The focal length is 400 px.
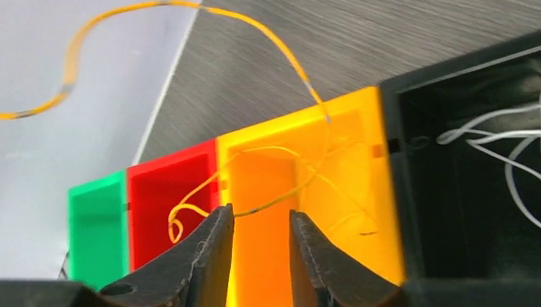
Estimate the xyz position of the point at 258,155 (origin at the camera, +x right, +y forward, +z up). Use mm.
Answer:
(-8, 292, -2)

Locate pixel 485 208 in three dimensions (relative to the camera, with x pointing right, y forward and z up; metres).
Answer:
(0.127, 0.233, -0.033)

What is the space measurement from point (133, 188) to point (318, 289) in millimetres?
301

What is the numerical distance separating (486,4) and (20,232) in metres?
0.576

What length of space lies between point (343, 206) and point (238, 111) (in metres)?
0.147

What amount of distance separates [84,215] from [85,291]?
433 millimetres

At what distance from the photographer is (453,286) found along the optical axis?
3.4cm

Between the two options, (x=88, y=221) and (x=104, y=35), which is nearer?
(x=88, y=221)

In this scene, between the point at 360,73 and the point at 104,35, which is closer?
the point at 360,73

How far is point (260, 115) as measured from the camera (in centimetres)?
36.4

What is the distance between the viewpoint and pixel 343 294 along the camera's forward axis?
7.2 centimetres

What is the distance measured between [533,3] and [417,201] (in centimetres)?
14.3

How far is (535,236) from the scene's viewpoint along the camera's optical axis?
216 millimetres

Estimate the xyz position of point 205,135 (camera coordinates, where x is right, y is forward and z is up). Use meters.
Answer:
(-0.067, 0.412, 0.018)

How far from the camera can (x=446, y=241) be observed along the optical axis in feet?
0.693

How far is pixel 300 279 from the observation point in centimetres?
9.5

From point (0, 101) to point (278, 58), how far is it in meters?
0.312

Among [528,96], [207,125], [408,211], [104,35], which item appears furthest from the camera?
[104,35]

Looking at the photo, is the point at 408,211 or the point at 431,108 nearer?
the point at 408,211

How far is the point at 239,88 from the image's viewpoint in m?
0.386

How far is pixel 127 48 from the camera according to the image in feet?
1.615

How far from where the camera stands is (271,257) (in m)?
0.283

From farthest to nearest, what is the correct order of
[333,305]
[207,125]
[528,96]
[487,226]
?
[207,125]
[487,226]
[528,96]
[333,305]
